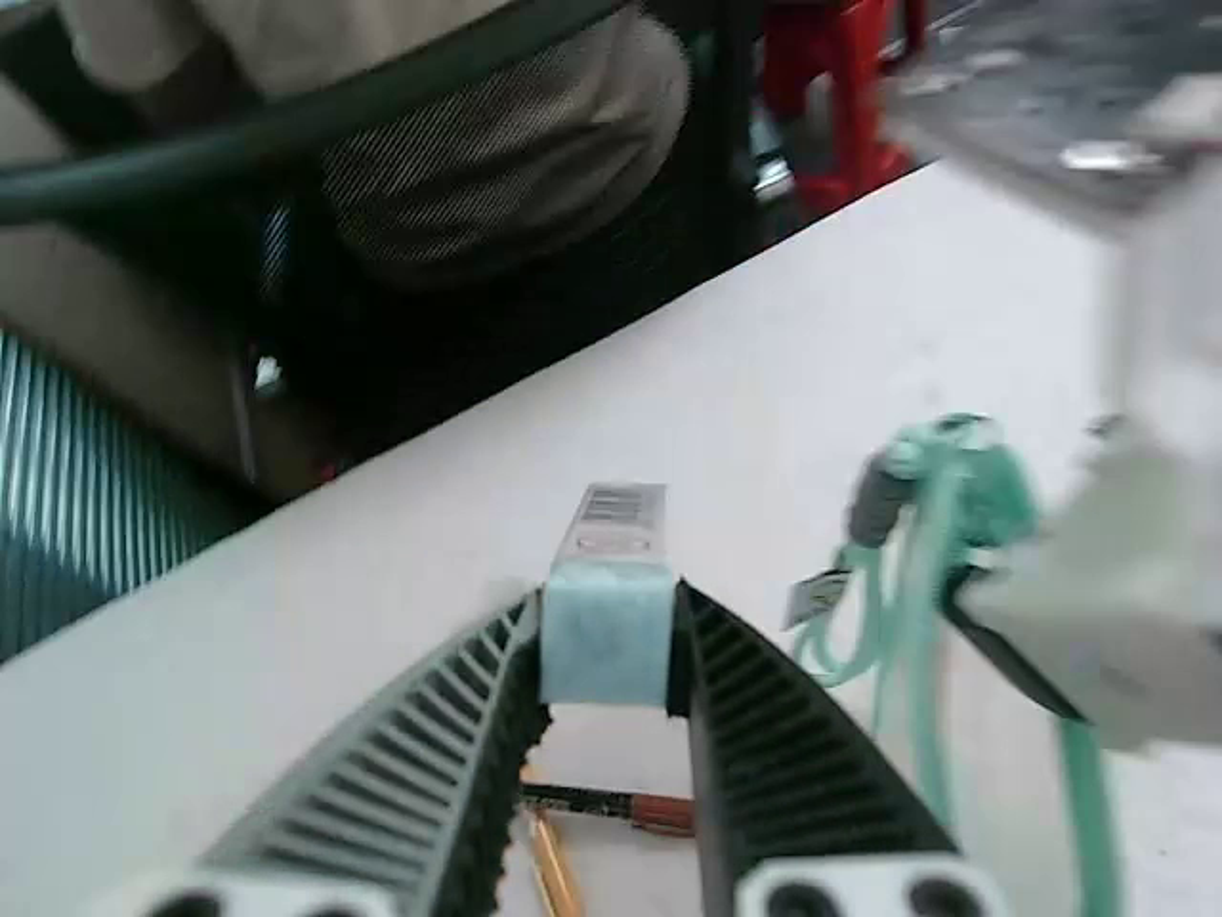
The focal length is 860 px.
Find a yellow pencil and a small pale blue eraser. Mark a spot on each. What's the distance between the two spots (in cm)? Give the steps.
Yellow pencil: at (550, 870), depth ≈ 39.6 cm
Small pale blue eraser: at (608, 640), depth ≈ 12.0 cm
Difference across the image ≈ 16.4 cm
Depth difference = 39.6 − 12.0 = 27.6 cm
Distance = √(difference across the image² + depth difference²) = √(16.4² + 27.6²) = 32.1 cm
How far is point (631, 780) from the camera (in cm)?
40.8
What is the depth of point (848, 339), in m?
0.50
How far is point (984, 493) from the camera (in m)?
0.24
